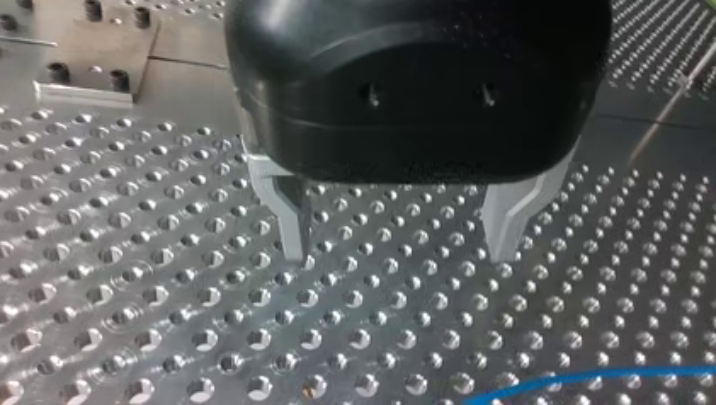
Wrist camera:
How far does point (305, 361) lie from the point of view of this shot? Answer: Around 19.7 centimetres
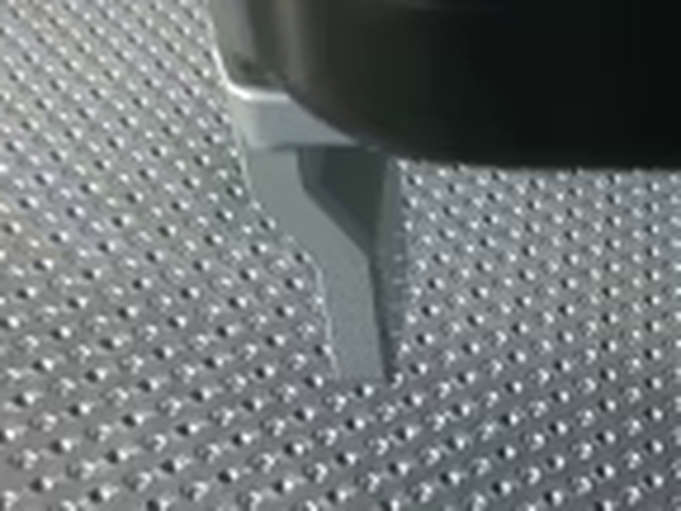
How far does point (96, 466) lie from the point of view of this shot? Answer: Around 53.4 centimetres
